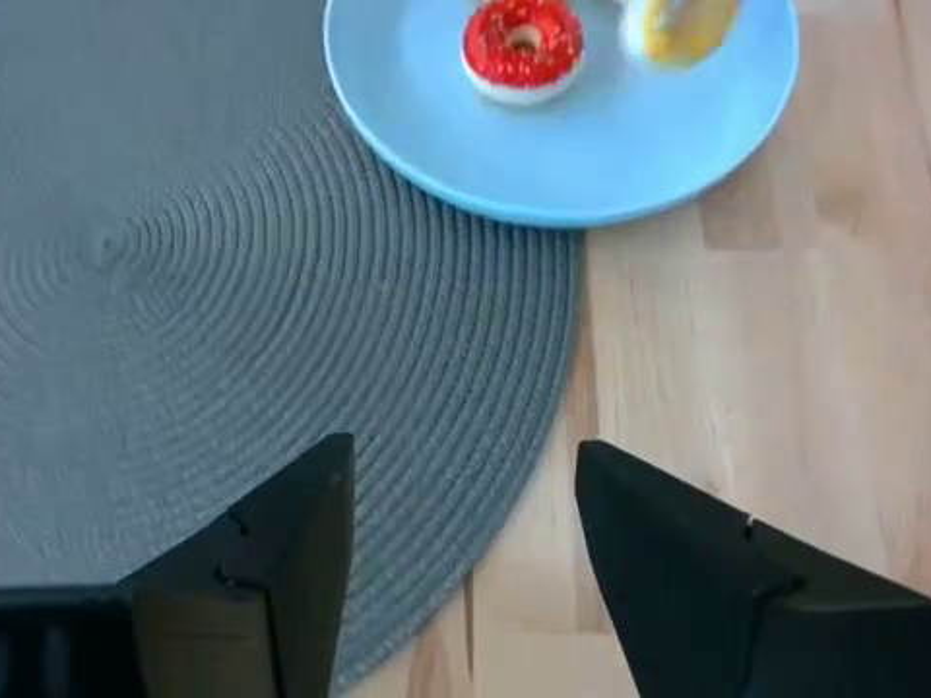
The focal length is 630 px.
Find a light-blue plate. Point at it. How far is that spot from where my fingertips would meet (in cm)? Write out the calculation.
Where the fingertips would meet: pixel (475, 467), depth ≈ 11.0 cm
Light-blue plate: pixel (586, 161), depth ≈ 24.5 cm
Ahead = object depth - fingertip depth = 24.5 - 11.0 = 13.5 cm
Right of the fingertips ≈ 5.6 cm
Down from the fingertips ≈ -9.5 cm
Straight-line distance = √(ahead² + right² + down²) = √(13.5² + 5.6² + (-9.5)²) = 17.4 cm
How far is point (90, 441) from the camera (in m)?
0.22
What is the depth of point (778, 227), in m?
0.23
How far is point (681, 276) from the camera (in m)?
0.23
